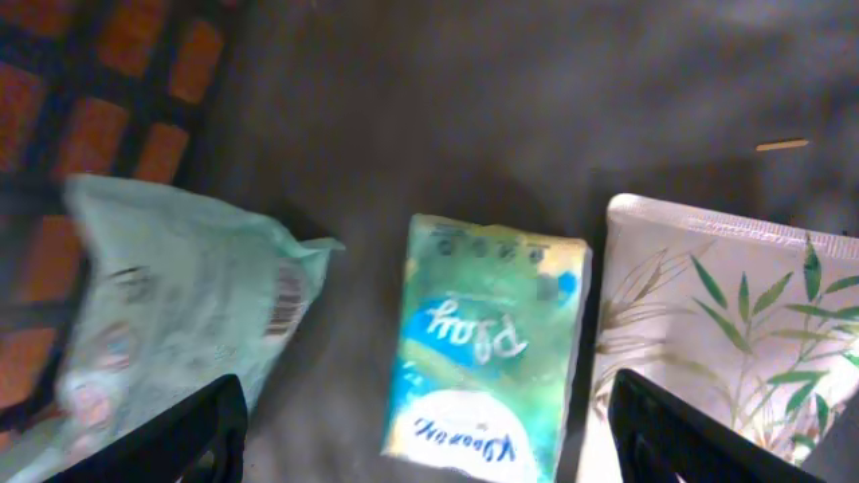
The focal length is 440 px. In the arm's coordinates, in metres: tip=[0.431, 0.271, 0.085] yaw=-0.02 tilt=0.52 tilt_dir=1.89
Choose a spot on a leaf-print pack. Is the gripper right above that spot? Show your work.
Leaf-print pack: at (710, 334)
Going straight down, the gripper lands at: (446, 365)
Error right in the picture ≈ 0.071 m
Error up in the picture ≈ 0.010 m
Picture right, in the arm's axes = (cos(yaw), sin(yaw)) = (cos(-0.02), sin(-0.02)) = (1.000, -0.020)
Picture up, in the arm's axes = (-sin(yaw), cos(yaw)) = (0.020, 1.000)
Move = error right * picture right + error up * picture up = 0.071 * (1.000, -0.020) + 0.010 * (0.020, 1.000) = (0.071, 0.009) m
Target = tip + move = (0.431, 0.271) + (0.071, 0.009) = (0.502, 0.280) m
Length of the move = sqrt(0.071^2 + 0.009^2) = 0.072 m
Lined up (within 0.02 m)? 0.072 >= 0.02, so no
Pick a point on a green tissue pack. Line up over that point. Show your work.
Green tissue pack: at (490, 350)
Going straight down, the gripper lands at: (446, 365)
Error right in the picture ≈ 0.012 m
Error up in the picture ≈ 0.004 m
Picture right, in the arm's axes = (cos(yaw), sin(yaw)) = (cos(-0.02), sin(-0.02)) = (1.000, -0.020)
Picture up, in the arm's axes = (-sin(yaw), cos(yaw)) = (0.020, 1.000)
Move = error right * picture right + error up * picture up = 0.012 * (1.000, -0.020) + 0.004 * (0.020, 1.000) = (0.012, 0.004) m
Target = tip + move = (0.431, 0.271) + (0.012, 0.004) = (0.443, 0.275) m
Length of the move = sqrt(0.012^2 + 0.004^2) = 0.013 m
Already lined up (within 0.02 m)? 0.013 < 0.02, so yes
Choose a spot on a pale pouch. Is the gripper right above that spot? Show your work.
Pale pouch: at (175, 322)
Going straight down, the gripper lands at: (446, 365)
Error right in the picture ≈ -0.071 m
Error up in the picture ≈ 0.012 m
Picture right, in the arm's axes = (cos(yaw), sin(yaw)) = (cos(-0.02), sin(-0.02)) = (1.000, -0.020)
Picture up, in the arm's axes = (-sin(yaw), cos(yaw)) = (0.020, 1.000)
Move = error right * picture right + error up * picture up = -0.071 * (1.000, -0.020) + 0.012 * (0.020, 1.000) = (-0.071, 0.013) m
Target = tip + move = (0.431, 0.271) + (-0.071, 0.013) = (0.360, 0.284) m
Length of the move = sqrt((-0.071)^2 + 0.013^2) = 0.072 m
Lined up (within 0.02 m)? 0.072 >= 0.02, so no
